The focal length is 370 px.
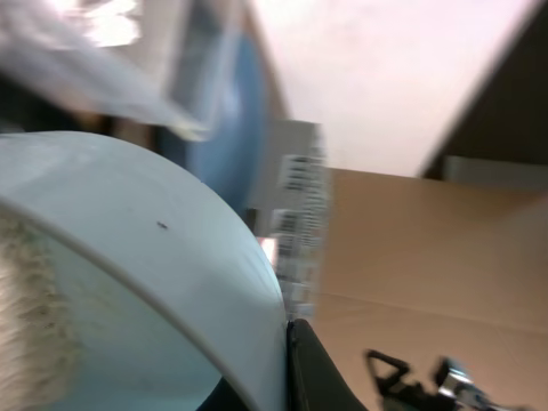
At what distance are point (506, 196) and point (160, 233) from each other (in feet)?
4.177

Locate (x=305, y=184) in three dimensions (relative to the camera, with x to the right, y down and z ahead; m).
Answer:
(0.052, -0.035, 0.614)

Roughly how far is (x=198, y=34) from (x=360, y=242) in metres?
1.034

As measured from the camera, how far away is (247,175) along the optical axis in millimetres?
472

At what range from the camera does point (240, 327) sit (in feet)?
0.235

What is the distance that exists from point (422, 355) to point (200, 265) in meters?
1.172

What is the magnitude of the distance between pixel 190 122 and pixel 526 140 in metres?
1.106

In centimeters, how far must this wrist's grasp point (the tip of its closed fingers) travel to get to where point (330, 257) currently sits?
111.7

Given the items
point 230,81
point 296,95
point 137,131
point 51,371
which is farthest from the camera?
point 296,95

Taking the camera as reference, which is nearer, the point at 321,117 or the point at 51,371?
the point at 51,371

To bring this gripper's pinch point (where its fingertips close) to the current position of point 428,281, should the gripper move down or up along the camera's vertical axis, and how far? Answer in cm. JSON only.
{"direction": "down", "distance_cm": 19.4}

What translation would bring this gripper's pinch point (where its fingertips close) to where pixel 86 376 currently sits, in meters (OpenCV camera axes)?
(-0.064, 0.024, 0.030)

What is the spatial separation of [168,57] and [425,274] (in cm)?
107.9

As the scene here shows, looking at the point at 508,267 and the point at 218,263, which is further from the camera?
the point at 508,267

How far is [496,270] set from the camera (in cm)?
107.7

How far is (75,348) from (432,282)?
1.138 meters

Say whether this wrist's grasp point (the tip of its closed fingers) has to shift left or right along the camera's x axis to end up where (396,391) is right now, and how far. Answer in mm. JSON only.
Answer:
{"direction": "right", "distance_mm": 186}

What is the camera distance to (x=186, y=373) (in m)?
0.126

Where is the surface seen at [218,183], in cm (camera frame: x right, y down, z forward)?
(-6.7, -2.7, 45.3)

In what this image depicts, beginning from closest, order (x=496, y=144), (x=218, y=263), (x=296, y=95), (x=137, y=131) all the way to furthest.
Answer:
1. (x=218, y=263)
2. (x=137, y=131)
3. (x=296, y=95)
4. (x=496, y=144)

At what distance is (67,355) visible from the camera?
0.123 m

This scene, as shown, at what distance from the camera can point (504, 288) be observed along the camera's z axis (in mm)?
1062

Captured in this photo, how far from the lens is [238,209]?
0.450 m

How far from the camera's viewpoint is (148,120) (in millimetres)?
187

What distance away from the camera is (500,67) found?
57.3cm

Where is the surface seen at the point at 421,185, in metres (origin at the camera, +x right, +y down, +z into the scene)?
(0.471, -0.064, 1.178)

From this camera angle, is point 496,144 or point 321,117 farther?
point 496,144
